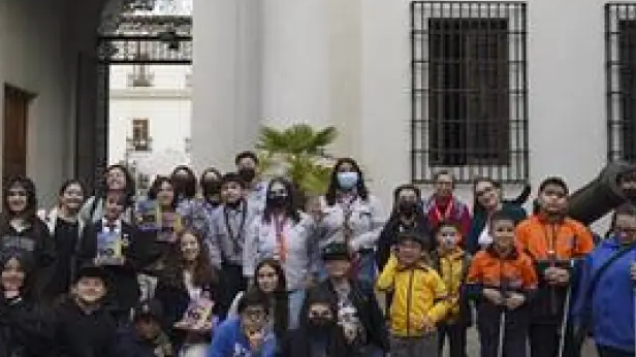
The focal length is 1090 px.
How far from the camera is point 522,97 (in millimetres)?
15348

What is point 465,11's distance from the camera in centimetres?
1544

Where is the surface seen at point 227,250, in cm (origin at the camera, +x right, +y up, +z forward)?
(-76, -60, 923)

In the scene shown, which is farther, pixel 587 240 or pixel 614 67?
pixel 614 67

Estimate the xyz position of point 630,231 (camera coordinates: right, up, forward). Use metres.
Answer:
(1.99, -0.34, 6.90)

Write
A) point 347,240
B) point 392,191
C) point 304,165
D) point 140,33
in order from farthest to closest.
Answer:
1. point 140,33
2. point 392,191
3. point 304,165
4. point 347,240

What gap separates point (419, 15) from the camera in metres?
15.3

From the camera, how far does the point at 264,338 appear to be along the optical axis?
7432mm

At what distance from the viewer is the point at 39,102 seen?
839 inches

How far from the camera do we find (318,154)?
41.4ft

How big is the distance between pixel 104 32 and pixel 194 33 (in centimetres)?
1063

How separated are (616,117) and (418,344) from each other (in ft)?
29.5

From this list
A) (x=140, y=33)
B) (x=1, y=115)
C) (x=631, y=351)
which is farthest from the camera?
(x=140, y=33)

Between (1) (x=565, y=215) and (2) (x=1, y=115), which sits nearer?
(1) (x=565, y=215)

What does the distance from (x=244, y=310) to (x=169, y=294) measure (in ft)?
3.39

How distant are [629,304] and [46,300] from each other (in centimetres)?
381

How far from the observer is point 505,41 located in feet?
50.7

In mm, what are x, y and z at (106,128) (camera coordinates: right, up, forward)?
(-5214, 1240, 27165)

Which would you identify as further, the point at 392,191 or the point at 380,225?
the point at 392,191

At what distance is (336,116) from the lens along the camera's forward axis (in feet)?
48.9

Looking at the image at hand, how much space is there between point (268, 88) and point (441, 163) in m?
2.68

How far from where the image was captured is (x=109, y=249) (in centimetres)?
792

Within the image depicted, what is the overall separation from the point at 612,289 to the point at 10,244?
3.85m
